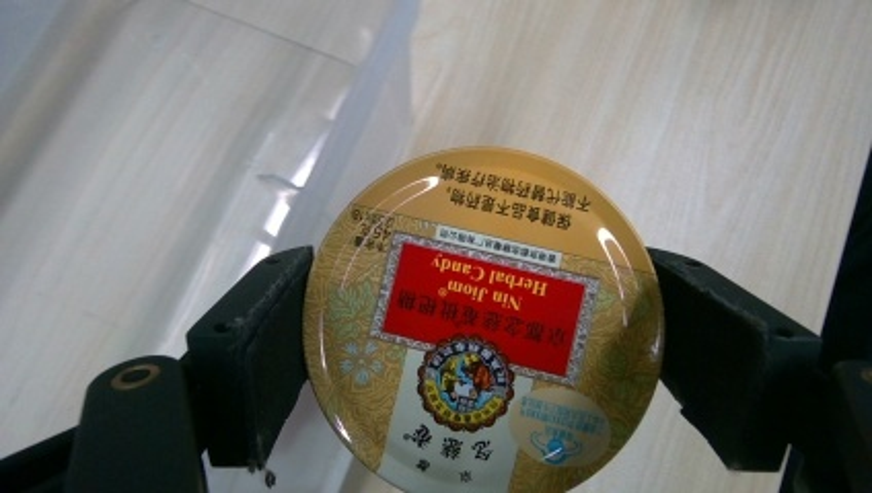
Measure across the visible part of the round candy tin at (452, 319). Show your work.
Actual size ≈ 6.6 cm
Edge pixels: (304, 322), (660, 316)
Apparent size = sqrt((660 - 304)^2 + (322 - 316)^2) = 356 px
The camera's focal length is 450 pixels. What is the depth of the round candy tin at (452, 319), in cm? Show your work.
Distance from the camera = focal length * actual size / apparent size = 450 * 6.6 / 356 = 8.3 cm
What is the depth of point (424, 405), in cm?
8.1
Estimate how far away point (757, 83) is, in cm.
24.8
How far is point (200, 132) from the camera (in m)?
0.234
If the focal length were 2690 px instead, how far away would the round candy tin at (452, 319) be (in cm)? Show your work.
Distance from the camera = focal length * actual size / apparent size = 2690 * 6.6 / 356 = 49.9 cm
